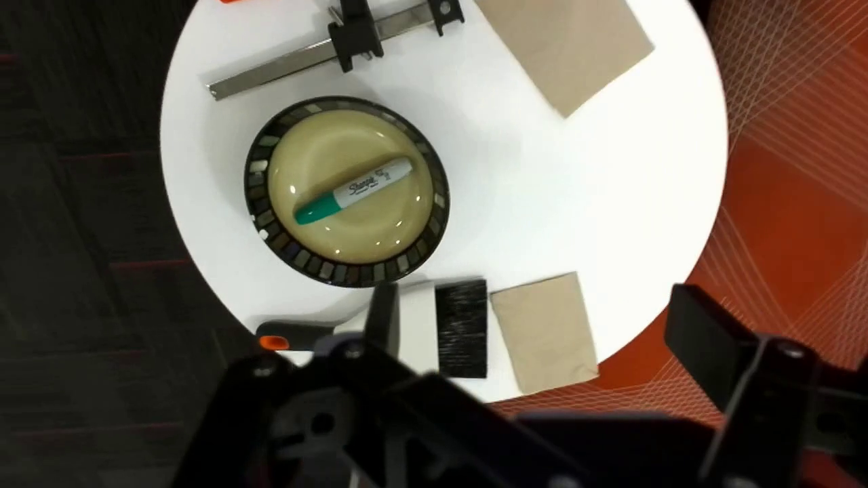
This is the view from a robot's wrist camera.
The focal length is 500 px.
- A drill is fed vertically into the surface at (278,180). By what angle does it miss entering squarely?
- 44 deg
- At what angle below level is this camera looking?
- 62 deg
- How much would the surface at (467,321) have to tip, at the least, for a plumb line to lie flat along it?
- 86 deg
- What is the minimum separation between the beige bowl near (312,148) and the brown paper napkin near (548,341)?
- 12 cm
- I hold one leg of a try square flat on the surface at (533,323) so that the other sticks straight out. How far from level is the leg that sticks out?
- 87 deg
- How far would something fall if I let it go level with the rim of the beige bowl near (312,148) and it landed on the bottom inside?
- 4 cm
